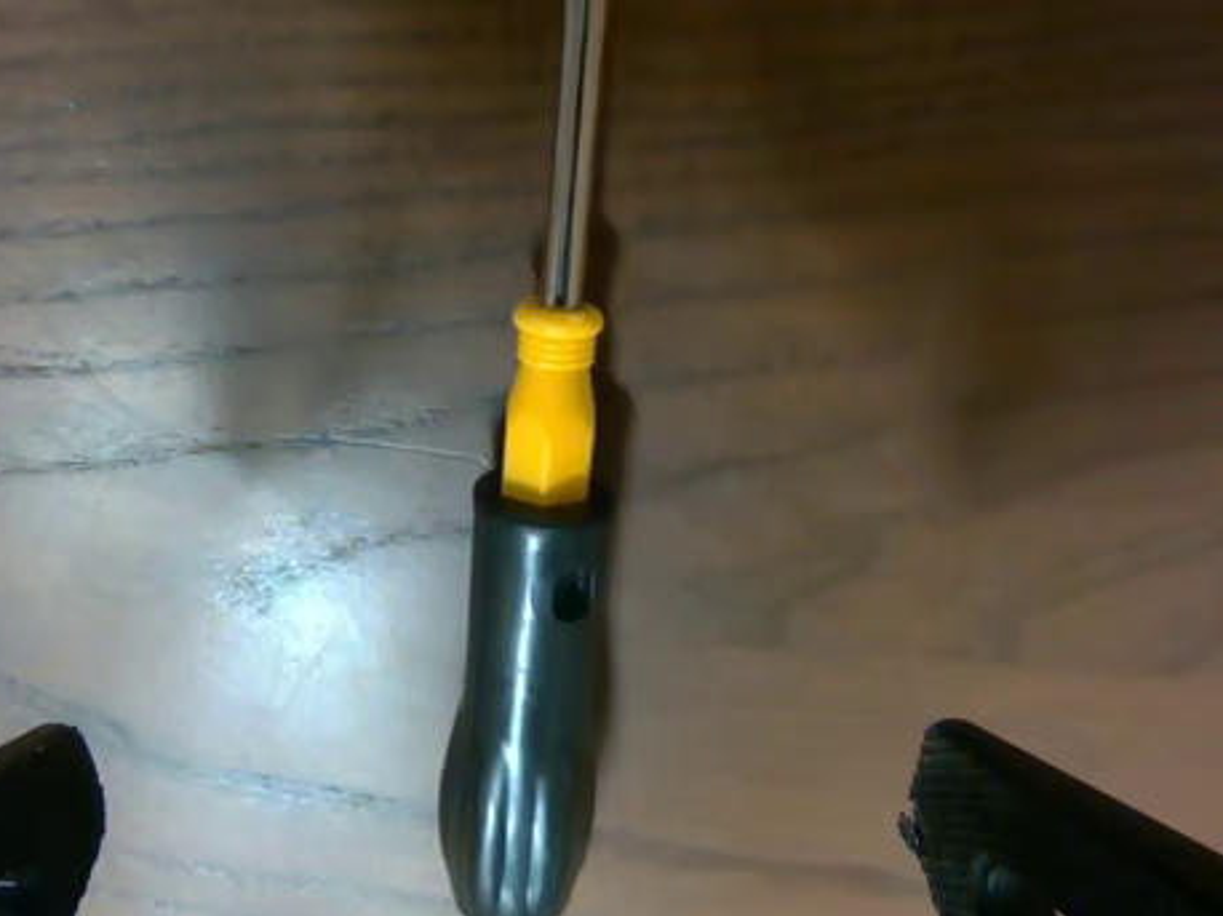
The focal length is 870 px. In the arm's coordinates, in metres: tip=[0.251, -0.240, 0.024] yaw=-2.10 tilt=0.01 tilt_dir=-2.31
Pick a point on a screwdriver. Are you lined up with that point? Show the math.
Screwdriver: pixel (535, 615)
Spot straight below the gripper: (487, 675)
Offset right in the picture ≈ 0.006 m
Offset up in the picture ≈ 0.010 m
Picture right, in the arm's axes = (cos(yaw), sin(yaw)) = (cos(-2.10), sin(-2.10)) = (-0.505, -0.863)
Picture up, in the arm's axes = (-sin(yaw), cos(yaw)) = (0.863, -0.505)
Move = offset right · picture right + offset up · picture up = 0.006 · (-0.505, -0.863) + 0.010 · (0.863, -0.505) = (0.006, -0.010) m
Goal = tip + move = (0.251, -0.240) + (0.006, -0.010) = (0.257, -0.250) m
Length of the move = √(0.006² + (-0.010)²) = 0.012 m
Lined up (within 0.02 m)? 0.012 < 0.02, so yes
